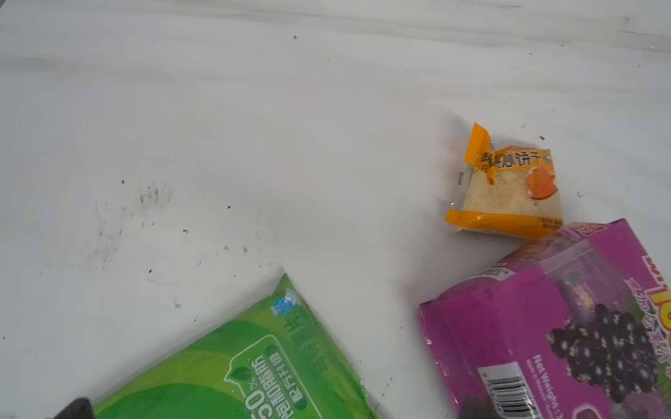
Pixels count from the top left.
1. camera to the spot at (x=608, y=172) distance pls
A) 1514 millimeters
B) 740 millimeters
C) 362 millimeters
C) 362 millimeters
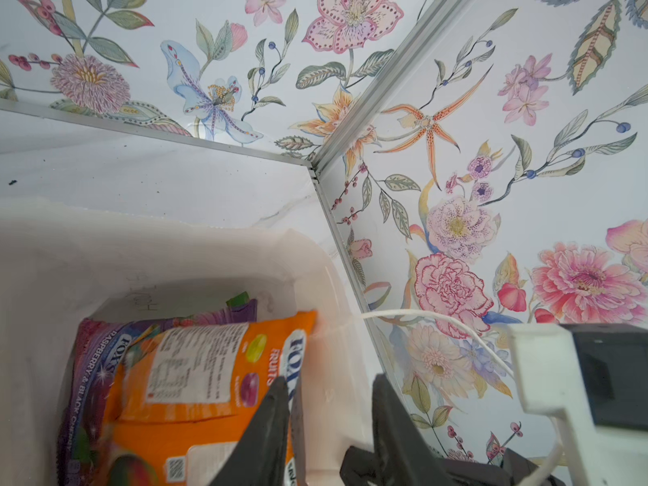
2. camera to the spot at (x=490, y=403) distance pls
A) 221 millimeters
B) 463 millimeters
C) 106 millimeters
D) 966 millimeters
B) 463 millimeters
